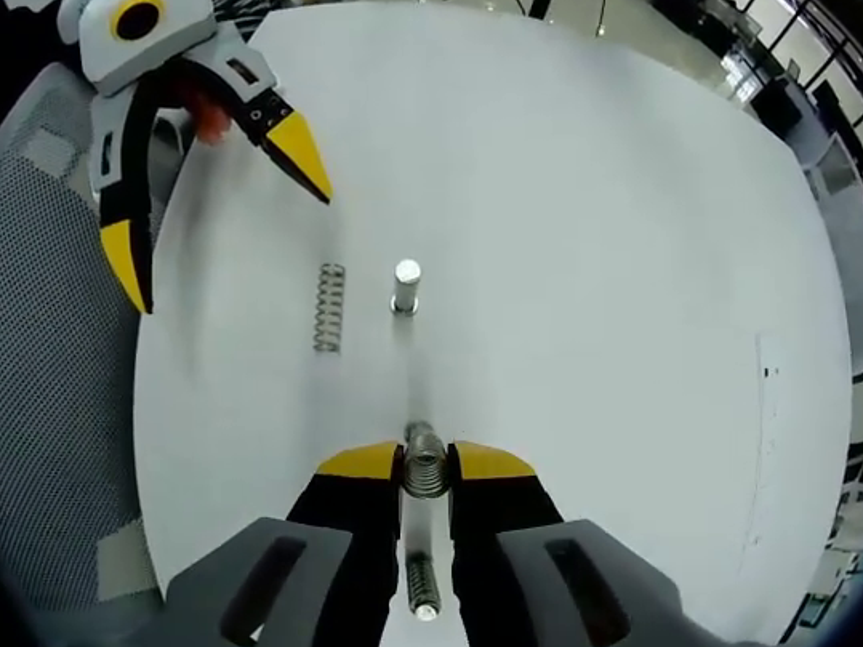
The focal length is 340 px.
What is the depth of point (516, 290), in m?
0.215
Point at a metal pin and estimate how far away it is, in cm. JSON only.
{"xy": [409, 271], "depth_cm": 15.2}
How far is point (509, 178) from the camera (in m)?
0.241
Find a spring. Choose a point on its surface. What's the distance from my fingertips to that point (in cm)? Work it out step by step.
Where the fingertips would meet: at (422, 454), depth ≈ 12.5 cm
Spring: at (330, 274), depth ≈ 21.0 cm
Ahead = object depth - fingertip depth = 21.0 - 12.5 = 8.5 cm
Right of the fingertips ≈ -5.6 cm
Down from the fingertips ≈ -7.7 cm
Straight-line distance = sqrt(ahead^2 + right^2 + down^2) = sqrt(8.5^2 + (-5.6)^2 + (-7.7)^2) = 12.8 cm
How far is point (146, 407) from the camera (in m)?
0.177
